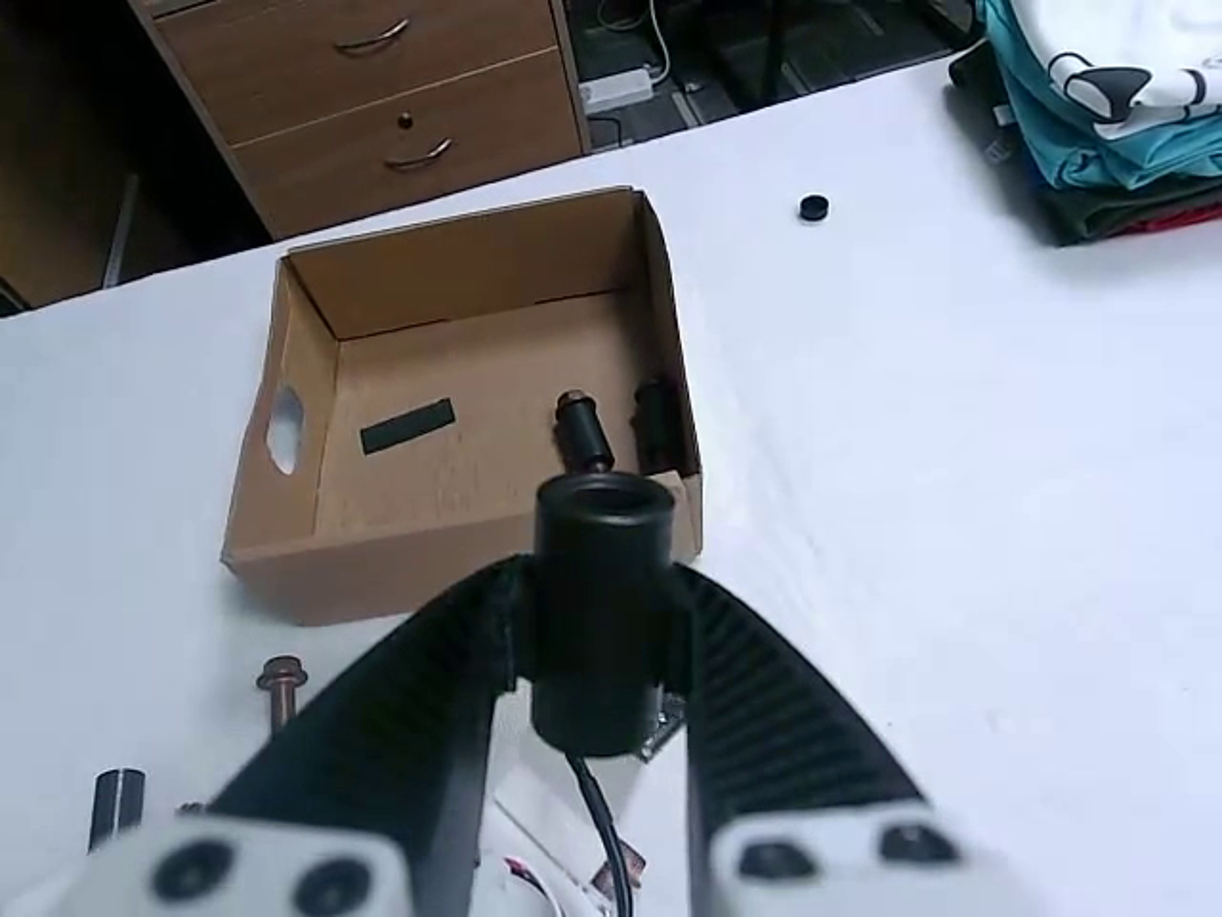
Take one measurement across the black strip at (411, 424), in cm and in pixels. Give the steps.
True size ~ 4.9 cm
Edges: (363, 443), (451, 410)
Size in pixels = sqrt((451 - 363)**2 + (443 - 410)**2) = 94 px
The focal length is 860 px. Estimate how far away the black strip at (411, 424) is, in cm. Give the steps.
Distance = focal length * true size / size in pixels = 860 * 4.9 / 94 = 44.8 cm
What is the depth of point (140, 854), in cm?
7.3
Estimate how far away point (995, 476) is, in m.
0.40
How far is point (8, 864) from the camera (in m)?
0.35
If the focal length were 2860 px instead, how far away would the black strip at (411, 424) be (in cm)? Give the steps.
Distance = focal length * true size / size in pixels = 2860 * 4.9 / 94 = 149.1 cm
